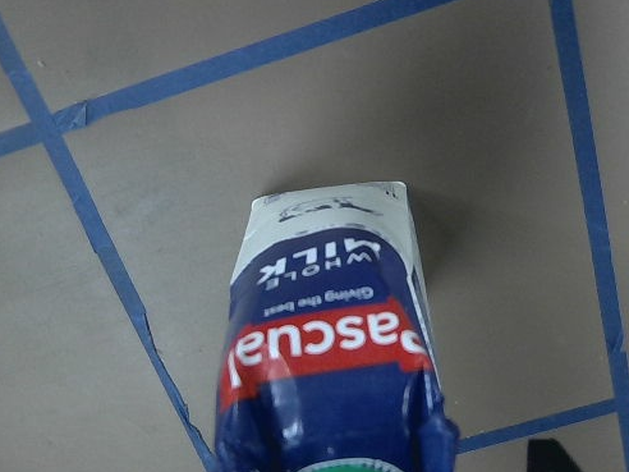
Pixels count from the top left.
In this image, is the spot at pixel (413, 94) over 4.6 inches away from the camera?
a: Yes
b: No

a

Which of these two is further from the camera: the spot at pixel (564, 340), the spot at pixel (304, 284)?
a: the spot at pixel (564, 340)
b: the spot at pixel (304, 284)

a

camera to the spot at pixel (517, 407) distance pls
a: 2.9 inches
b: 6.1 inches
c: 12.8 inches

c

